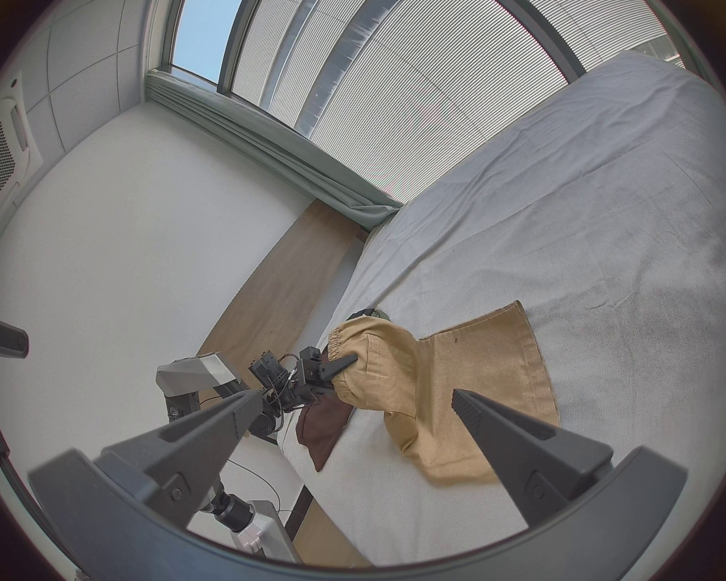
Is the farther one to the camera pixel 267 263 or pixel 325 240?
pixel 325 240

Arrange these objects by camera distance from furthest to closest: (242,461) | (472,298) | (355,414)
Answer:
(242,461), (355,414), (472,298)

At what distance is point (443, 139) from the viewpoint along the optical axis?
0.929 metres

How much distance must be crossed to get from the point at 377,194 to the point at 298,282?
753 mm

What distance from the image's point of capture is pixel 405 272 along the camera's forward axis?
705 millimetres

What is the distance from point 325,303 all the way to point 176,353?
84.3 cm

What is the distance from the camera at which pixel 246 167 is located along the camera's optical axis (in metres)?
1.214

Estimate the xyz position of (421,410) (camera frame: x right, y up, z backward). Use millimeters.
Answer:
(111, -222, -343)

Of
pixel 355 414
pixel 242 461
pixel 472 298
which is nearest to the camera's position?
pixel 472 298

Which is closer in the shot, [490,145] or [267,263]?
[490,145]

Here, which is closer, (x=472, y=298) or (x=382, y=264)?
(x=472, y=298)

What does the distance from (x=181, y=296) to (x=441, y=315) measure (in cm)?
115.2

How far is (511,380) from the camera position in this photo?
250 mm

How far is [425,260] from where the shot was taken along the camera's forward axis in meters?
0.656

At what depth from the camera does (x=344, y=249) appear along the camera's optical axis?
54.25 inches

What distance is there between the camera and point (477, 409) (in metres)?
0.072

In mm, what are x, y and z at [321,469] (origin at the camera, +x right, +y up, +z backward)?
(-110, -487, -443)

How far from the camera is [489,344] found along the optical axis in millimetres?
316

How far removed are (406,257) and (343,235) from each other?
74.4cm

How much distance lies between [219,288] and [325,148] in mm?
1064

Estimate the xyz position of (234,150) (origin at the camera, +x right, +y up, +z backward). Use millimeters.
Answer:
(-963, 1057, -1196)

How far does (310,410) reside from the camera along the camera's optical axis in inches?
22.85

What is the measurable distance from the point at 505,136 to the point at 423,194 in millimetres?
526
